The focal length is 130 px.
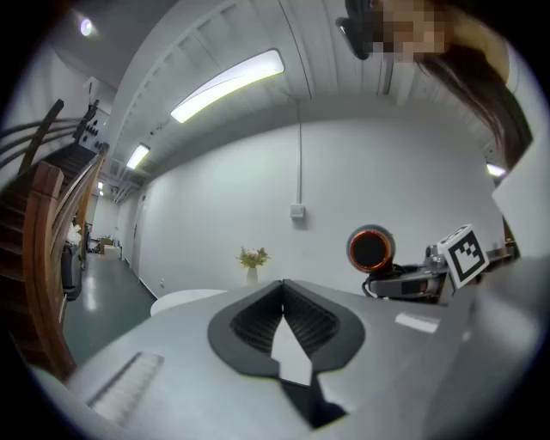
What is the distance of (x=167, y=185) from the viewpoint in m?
1.786

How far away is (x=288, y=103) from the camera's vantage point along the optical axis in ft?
3.711

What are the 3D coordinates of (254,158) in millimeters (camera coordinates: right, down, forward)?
(-192, -539, 1097)

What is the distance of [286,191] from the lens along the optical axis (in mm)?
901

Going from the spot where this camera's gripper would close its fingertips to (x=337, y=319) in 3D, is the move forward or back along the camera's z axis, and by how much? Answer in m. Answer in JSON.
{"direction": "back", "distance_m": 0.061}

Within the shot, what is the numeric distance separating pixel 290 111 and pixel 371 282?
1.504 meters

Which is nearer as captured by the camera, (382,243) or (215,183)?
(382,243)

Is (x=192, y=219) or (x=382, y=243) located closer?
(x=382, y=243)

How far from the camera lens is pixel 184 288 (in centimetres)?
110.4

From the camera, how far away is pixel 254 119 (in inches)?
49.59

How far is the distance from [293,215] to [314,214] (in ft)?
0.445

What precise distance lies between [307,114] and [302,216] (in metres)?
0.992

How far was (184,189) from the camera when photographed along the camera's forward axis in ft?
4.852

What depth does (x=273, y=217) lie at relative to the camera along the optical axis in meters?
0.894

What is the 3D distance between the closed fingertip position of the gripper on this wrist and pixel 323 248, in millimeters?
686

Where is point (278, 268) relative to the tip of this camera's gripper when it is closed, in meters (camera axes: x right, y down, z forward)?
(0.010, 0.271, 0.689)

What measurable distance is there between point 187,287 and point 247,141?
1.630 meters

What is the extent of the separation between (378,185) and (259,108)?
1.465 metres

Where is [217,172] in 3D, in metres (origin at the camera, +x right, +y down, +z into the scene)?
(-0.615, -0.486, 1.257)

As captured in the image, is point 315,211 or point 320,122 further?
point 320,122

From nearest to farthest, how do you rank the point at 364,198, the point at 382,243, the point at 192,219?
the point at 382,243
the point at 364,198
the point at 192,219

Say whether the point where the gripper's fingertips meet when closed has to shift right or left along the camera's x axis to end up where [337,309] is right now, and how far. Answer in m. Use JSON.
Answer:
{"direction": "right", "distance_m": 0.024}

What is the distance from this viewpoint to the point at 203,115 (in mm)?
1272

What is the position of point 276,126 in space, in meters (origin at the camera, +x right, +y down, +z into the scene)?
(0.002, -0.887, 1.100)

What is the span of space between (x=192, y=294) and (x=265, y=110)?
6.099 ft

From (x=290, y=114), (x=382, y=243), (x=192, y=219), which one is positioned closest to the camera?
(x=382, y=243)

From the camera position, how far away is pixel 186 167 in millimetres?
1623
